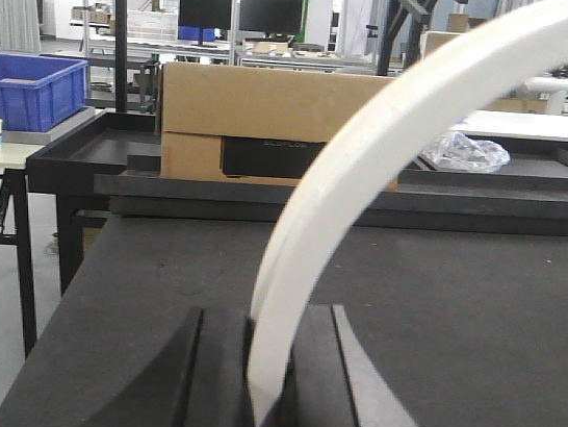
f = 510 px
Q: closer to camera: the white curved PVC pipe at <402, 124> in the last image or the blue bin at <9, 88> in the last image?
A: white curved PVC pipe
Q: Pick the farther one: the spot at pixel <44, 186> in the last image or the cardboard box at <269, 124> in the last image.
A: spot at pixel <44, 186> in the last image
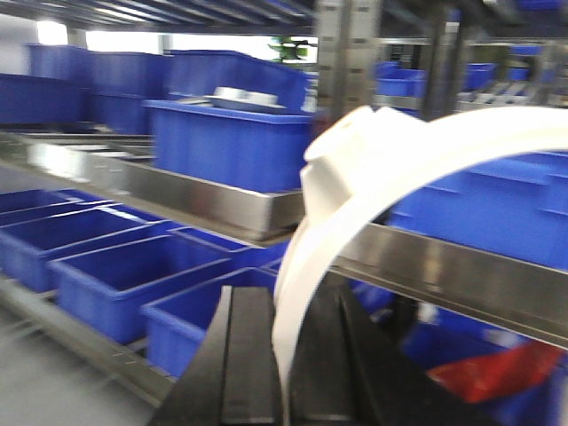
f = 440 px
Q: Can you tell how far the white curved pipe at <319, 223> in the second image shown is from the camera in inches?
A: 3.9
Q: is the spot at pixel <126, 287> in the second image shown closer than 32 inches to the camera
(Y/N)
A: N
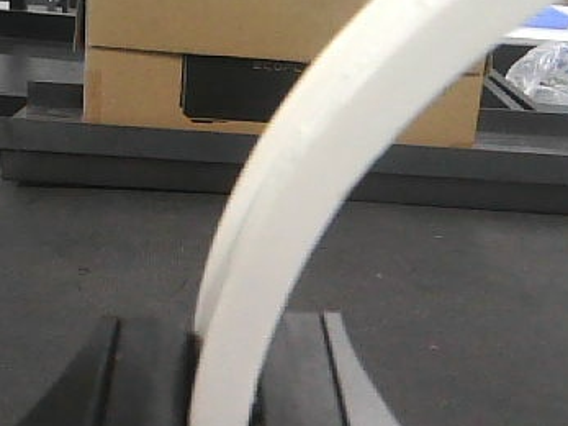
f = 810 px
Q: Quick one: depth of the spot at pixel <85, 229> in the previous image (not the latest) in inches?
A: 84.5
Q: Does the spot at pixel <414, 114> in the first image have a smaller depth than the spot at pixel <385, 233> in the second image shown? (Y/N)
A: Y
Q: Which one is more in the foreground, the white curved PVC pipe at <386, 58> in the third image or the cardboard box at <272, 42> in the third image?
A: white curved PVC pipe
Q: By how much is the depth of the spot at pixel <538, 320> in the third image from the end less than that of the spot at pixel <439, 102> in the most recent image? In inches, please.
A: 7.1
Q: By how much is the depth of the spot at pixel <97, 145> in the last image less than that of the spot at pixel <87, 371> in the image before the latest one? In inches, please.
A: 32.4
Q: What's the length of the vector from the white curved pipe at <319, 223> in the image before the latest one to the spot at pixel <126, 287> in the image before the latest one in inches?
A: 73.1
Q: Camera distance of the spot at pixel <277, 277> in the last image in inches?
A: 3.4
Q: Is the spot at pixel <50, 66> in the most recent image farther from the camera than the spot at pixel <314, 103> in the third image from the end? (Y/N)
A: Y
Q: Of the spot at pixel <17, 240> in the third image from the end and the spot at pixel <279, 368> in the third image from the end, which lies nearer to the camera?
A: spot at pixel <279, 368> in the third image from the end
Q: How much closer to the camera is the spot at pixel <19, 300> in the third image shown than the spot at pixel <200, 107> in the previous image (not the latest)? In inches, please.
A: 7.3
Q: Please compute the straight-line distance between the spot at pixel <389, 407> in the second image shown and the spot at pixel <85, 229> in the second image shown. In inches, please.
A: 90.3
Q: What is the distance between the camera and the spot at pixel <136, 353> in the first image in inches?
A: 23.7
